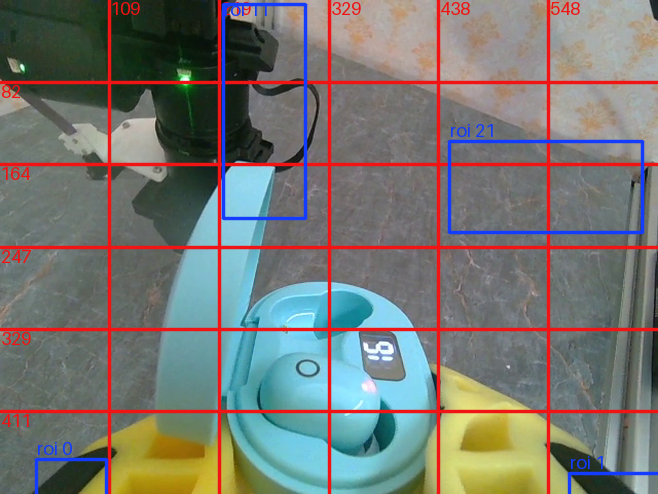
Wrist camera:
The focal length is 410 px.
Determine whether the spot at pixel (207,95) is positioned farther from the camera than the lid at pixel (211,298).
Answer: Yes
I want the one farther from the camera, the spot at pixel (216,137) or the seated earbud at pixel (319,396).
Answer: The spot at pixel (216,137)
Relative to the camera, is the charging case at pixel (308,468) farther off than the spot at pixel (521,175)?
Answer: No
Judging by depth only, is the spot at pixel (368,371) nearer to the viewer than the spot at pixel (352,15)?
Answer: Yes
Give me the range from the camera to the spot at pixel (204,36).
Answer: Approx. 7.4 inches
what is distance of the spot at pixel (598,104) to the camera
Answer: Approx. 24.0 inches
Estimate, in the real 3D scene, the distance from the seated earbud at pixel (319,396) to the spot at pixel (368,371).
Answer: Approx. 0.7 inches
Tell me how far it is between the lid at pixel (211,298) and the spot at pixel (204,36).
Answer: Approx. 6.9 inches
